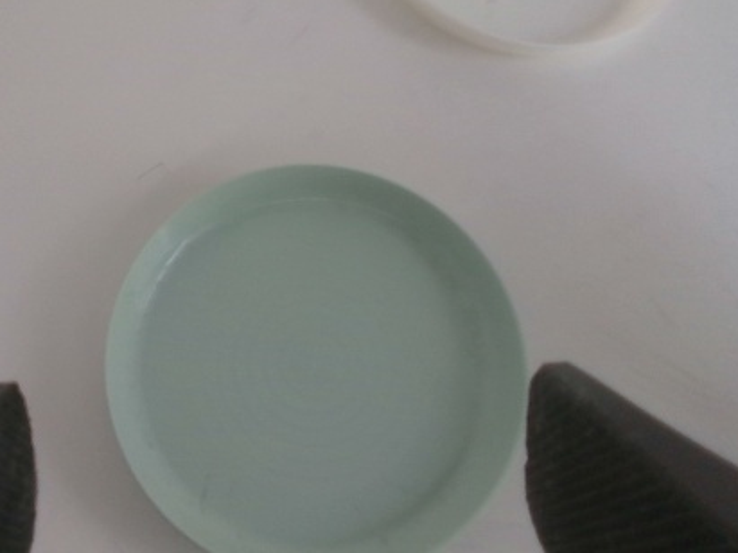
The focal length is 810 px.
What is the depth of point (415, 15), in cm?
48.7
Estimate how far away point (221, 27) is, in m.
0.471
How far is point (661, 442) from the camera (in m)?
0.091
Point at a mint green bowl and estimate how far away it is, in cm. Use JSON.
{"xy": [316, 361], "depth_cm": 38.1}
